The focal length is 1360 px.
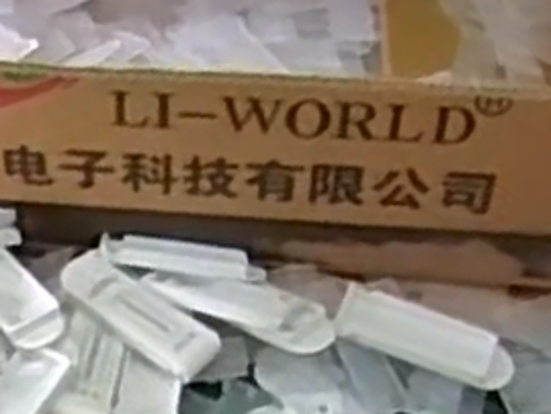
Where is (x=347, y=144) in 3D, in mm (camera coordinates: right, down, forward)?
(23, -20, 450)

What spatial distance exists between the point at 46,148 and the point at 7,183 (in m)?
0.02

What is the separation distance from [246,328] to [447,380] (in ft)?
0.22

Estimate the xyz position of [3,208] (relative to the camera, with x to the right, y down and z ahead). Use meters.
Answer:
(-0.095, 0.001, 0.472)

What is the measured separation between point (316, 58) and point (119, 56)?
0.260ft

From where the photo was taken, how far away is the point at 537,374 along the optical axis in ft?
1.54

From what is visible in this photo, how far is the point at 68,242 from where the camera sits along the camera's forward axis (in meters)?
0.48

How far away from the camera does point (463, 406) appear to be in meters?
0.46

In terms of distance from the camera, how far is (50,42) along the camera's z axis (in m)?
0.55

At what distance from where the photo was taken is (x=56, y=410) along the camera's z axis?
0.43m

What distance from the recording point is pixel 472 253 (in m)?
0.49

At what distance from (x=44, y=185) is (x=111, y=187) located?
24 millimetres

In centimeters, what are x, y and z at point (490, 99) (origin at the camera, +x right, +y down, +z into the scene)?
(6.6, -3.4, 43.9)

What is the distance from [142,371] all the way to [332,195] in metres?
0.09

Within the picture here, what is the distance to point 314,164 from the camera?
45.7 centimetres

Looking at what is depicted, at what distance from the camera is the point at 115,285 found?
45.8 centimetres

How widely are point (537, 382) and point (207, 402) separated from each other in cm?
10.9

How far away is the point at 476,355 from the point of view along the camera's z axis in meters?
0.46
